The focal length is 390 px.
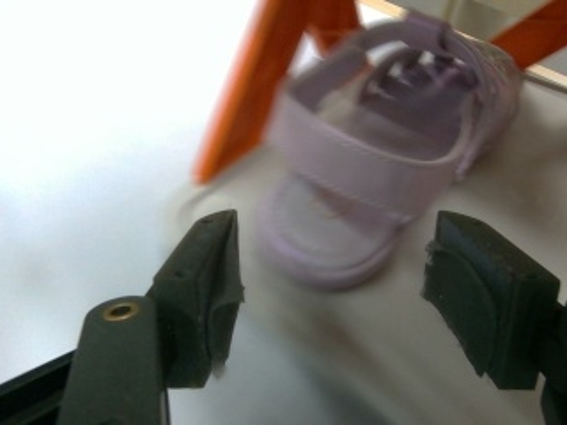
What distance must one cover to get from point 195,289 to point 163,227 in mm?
106

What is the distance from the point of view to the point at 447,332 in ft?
0.433

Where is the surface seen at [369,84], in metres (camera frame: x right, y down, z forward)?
(0.047, -0.071, 0.210)

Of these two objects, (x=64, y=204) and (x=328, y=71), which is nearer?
(x=328, y=71)

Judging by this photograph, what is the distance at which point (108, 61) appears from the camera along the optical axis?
25.8 cm

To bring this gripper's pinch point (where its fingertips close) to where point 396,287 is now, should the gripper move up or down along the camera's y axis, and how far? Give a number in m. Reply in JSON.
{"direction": "down", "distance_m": 0.022}

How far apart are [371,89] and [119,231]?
0.480ft

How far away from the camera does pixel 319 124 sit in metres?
0.107

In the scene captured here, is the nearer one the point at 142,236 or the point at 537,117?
the point at 142,236

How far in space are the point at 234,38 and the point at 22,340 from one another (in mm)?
240

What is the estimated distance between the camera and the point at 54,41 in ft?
0.887

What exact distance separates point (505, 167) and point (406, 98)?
0.208 feet

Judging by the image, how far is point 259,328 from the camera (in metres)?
0.138

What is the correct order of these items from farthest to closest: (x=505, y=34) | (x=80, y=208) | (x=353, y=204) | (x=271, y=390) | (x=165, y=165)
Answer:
(x=505, y=34)
(x=165, y=165)
(x=80, y=208)
(x=353, y=204)
(x=271, y=390)

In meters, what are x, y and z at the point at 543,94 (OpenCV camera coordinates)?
(0.170, -0.077, 0.243)

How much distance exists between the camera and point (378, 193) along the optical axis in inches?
4.31

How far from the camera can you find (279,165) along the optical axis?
184 millimetres

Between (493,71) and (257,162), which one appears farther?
(257,162)

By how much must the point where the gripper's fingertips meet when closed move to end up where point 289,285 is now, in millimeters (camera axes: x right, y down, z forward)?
(-11, 20, 29)

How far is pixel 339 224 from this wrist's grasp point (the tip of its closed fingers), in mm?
31

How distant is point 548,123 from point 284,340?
0.678ft

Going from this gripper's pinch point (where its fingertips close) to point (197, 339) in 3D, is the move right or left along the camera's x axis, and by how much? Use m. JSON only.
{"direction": "left", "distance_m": 0.029}

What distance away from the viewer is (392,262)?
15.1 centimetres

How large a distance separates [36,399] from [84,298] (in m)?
0.088

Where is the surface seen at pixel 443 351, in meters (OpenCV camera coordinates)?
(0.054, 0.047, 0.127)

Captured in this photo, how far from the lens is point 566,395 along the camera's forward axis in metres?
0.062

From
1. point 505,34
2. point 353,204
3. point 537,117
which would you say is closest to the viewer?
point 353,204
